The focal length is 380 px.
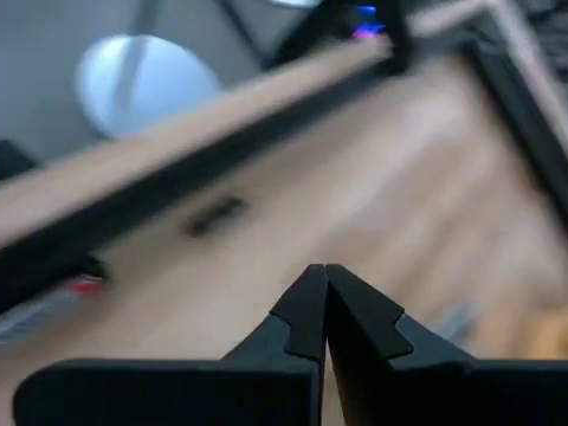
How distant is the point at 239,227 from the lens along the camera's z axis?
21.8cm

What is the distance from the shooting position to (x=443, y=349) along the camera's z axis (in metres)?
0.060

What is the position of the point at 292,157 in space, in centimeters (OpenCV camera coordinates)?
(0.6, -3.6, 25.0)

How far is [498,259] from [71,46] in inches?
45.89

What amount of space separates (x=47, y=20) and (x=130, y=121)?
0.350 meters

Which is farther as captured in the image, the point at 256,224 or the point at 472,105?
the point at 472,105

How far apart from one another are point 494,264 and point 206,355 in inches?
10.61

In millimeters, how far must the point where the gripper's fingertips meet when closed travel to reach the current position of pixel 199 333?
108

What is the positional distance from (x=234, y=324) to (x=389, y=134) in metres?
0.195

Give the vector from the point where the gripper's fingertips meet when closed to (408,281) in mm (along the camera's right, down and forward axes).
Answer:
(78, 29, 167)

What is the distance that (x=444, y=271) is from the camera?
0.298 meters

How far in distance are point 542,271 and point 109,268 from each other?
0.394m

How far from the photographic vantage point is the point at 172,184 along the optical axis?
0.633ft

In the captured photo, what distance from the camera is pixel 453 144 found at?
350 mm

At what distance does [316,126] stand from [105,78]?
0.968 metres

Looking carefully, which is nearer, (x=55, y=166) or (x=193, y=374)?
(x=193, y=374)

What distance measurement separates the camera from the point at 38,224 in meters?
0.157

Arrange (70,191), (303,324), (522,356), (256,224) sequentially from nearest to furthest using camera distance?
(303,324) → (70,191) → (256,224) → (522,356)

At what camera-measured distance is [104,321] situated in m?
0.173

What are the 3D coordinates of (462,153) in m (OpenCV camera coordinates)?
(0.167, -0.056, 0.353)

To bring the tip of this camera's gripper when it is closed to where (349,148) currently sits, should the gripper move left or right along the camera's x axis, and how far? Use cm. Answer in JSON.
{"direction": "right", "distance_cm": 3.5}

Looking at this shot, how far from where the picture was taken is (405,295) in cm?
27.0

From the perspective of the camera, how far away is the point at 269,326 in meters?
0.068

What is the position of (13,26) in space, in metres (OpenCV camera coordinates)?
(-0.693, -0.478, 0.996)

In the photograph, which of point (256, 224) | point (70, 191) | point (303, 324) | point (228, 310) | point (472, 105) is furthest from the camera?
point (472, 105)

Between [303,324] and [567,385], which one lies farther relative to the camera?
[303,324]

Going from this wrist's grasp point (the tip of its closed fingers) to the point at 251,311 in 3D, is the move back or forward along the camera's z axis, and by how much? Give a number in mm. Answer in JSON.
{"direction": "forward", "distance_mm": 100}
